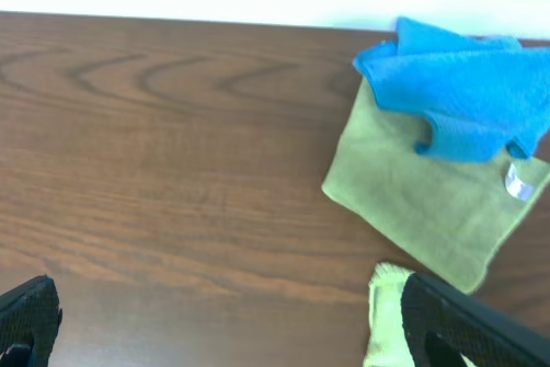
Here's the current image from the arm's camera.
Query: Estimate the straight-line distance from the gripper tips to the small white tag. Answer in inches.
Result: 16.3 inches
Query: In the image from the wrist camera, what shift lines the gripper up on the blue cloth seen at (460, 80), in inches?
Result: right: 10.1 inches / up: 0.1 inches
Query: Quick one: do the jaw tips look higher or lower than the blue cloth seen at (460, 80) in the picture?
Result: lower
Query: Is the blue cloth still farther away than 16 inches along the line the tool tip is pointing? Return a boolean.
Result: false
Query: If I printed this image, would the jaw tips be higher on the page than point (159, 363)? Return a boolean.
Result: true
